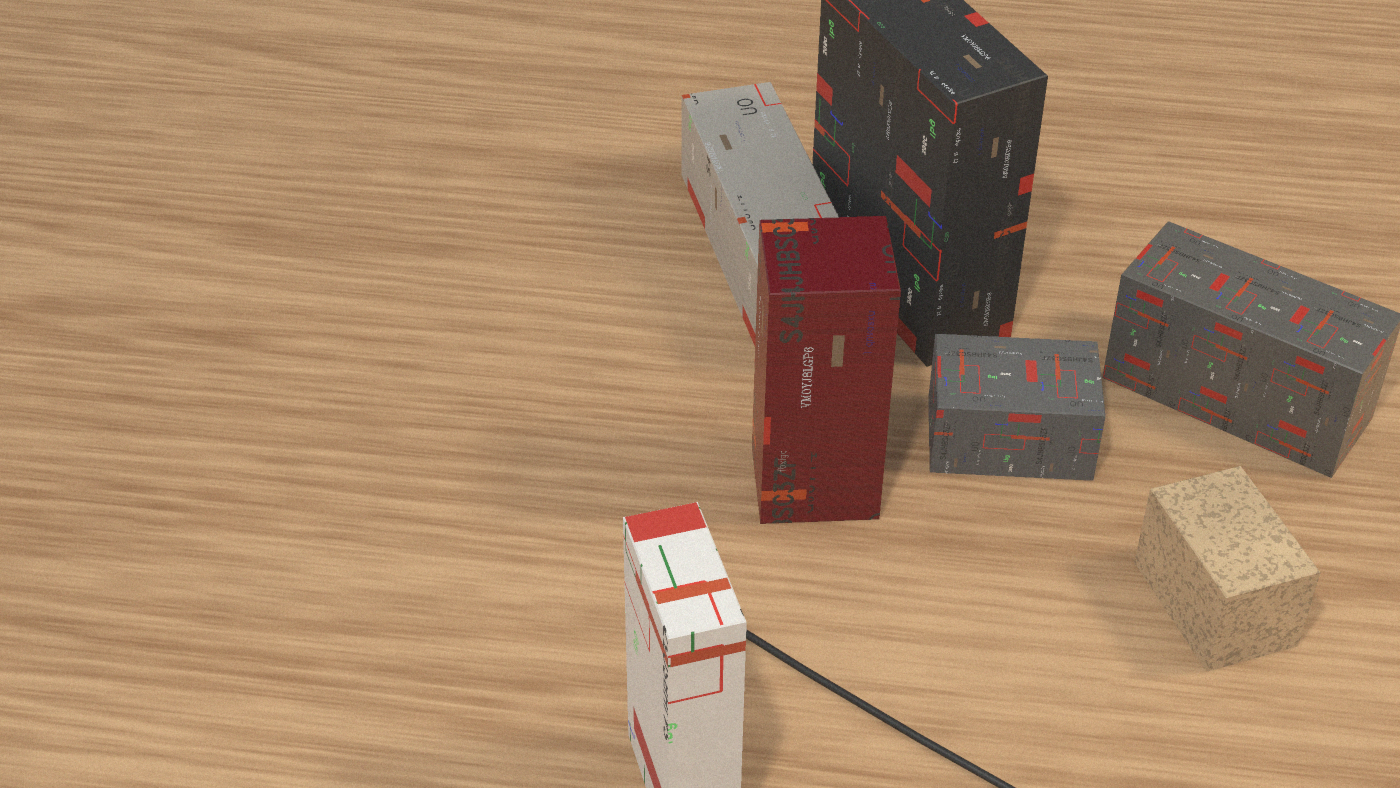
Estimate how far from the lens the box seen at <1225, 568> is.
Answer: 1.17m.
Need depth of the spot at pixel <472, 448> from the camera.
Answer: 1.32m.
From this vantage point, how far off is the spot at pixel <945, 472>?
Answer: 1.31m.
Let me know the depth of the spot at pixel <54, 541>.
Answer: 1.26m.
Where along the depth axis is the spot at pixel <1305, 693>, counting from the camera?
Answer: 1.18m.
